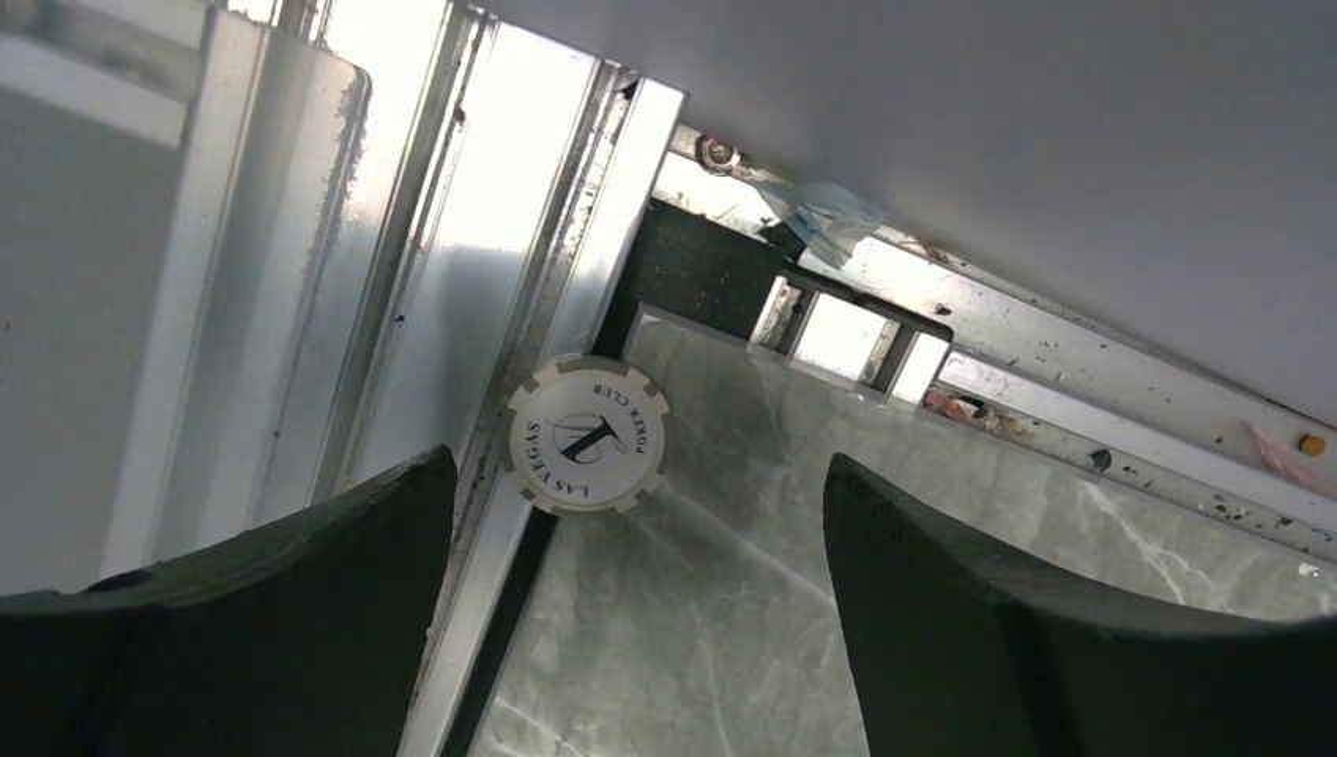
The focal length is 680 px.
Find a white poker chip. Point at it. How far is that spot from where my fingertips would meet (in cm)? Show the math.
Where the fingertips would meet: at (638, 463), depth ≈ 14.9 cm
White poker chip: at (587, 440), depth ≈ 15.9 cm
Ahead = object depth − fingertip depth = 15.9 − 14.9 = 1.0 cm
Right of the fingertips ≈ -1.2 cm
Down from the fingertips ≈ -0.4 cm
Straight-line distance = √(ahead² + right² + down²) = √(1.0² + (-1.2)² + (-0.4)²) = 1.6 cm
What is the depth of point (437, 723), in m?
0.18
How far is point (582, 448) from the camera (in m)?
0.16
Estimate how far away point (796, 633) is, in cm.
18.2
